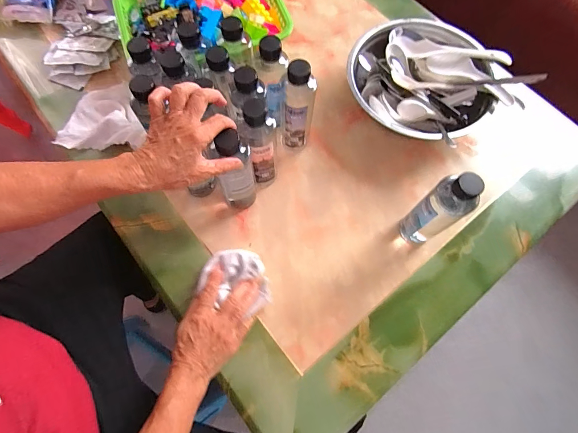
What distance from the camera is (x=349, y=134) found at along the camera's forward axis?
62.3 cm

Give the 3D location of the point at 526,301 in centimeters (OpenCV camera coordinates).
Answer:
(74.0, 26.3, 103.6)

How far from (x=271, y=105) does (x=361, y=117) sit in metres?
0.191

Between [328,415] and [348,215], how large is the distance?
29.8 centimetres

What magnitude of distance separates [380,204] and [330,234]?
0.102 metres

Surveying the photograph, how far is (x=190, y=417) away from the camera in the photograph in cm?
38.7

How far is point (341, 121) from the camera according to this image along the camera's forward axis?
63.5 centimetres

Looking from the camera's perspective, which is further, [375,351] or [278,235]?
[278,235]

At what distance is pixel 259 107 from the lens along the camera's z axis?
0.421 metres

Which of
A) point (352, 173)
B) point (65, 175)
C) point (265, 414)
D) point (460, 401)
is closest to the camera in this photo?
point (65, 175)

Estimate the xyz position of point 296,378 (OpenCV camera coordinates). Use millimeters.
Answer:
(10, 231, 474)

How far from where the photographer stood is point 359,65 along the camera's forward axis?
63.6cm

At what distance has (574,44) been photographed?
0.968 meters

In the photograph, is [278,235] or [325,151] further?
[325,151]

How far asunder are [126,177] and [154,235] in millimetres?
218

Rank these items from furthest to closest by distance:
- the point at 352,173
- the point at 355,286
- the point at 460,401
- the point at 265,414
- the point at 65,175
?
1. the point at 460,401
2. the point at 352,173
3. the point at 355,286
4. the point at 265,414
5. the point at 65,175

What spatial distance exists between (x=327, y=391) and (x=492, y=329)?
830mm

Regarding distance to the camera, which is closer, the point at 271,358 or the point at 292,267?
the point at 271,358

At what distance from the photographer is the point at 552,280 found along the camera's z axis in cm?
101.8

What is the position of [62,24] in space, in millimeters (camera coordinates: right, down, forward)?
(-468, -397, 688)

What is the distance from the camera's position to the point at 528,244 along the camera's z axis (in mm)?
548

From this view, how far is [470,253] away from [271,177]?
0.349 m

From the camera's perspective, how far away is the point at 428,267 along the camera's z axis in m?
0.533
